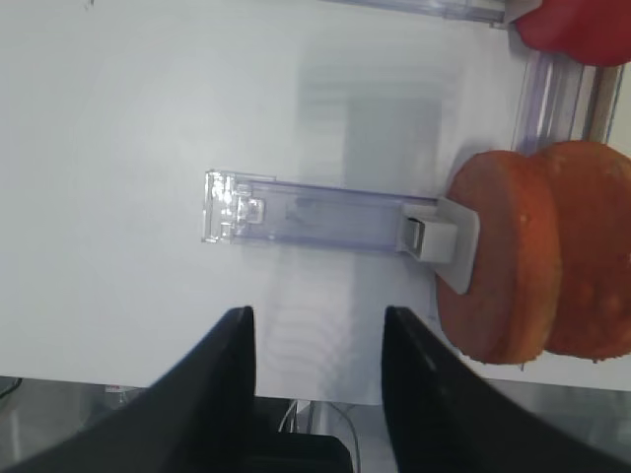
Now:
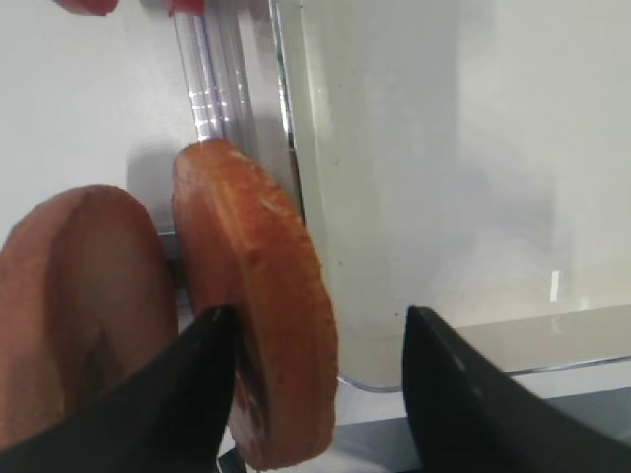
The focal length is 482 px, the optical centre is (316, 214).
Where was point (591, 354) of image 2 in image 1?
out of view
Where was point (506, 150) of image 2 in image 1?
out of view
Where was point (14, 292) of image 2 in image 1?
[541, 194]
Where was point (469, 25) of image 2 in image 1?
out of view
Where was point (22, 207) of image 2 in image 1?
[379, 161]
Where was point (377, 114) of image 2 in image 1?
out of view
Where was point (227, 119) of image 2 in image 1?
[536, 134]
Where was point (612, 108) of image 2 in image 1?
out of view
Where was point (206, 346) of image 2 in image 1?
on the gripper
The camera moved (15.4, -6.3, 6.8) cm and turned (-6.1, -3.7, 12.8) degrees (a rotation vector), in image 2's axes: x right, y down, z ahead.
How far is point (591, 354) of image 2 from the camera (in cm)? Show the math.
In image 1: out of view, so can't triangulate
Depth by eye: about 19.4 cm
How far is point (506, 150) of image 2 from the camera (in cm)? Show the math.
In image 1: out of view, so can't triangulate
Depth by eye: about 18.9 cm
